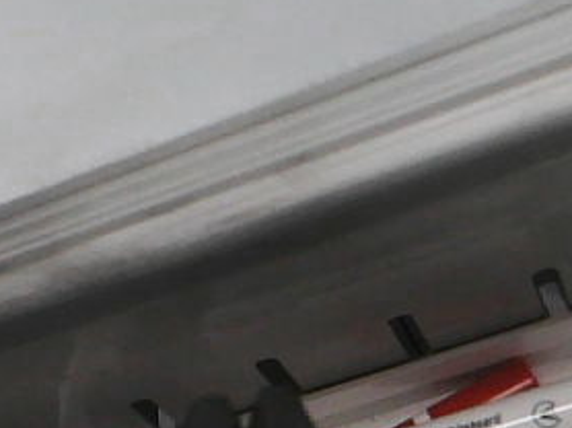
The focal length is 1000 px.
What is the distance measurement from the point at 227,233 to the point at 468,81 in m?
0.045

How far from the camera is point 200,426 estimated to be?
4.06 inches

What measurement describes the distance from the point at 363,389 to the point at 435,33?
166 mm

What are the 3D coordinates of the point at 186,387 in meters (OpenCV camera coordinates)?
(-0.030, 0.051, 0.297)

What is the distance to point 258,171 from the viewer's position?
6.34 inches

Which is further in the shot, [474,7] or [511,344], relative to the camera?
[511,344]

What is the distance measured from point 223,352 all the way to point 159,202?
0.124m

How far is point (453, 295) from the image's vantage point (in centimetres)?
27.5

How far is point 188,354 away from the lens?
0.281m

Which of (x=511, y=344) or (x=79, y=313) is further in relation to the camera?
(x=511, y=344)

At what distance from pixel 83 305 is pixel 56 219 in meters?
0.016

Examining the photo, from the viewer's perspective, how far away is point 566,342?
29.0 cm

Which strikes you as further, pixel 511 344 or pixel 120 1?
pixel 511 344

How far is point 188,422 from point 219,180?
0.064 metres

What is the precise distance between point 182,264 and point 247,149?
2.2 centimetres

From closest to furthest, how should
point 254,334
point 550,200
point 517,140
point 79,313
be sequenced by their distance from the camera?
point 517,140, point 79,313, point 550,200, point 254,334

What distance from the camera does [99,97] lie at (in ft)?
0.555

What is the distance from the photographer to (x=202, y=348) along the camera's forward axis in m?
0.279

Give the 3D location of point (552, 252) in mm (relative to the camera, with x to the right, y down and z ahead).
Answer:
(68, 10, 262)

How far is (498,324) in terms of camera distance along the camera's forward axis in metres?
0.293

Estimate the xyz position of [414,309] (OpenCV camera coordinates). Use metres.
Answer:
(0.035, 0.026, 0.279)

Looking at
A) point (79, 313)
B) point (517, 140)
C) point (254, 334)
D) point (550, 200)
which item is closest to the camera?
point (517, 140)

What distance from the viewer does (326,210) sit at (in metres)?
0.160
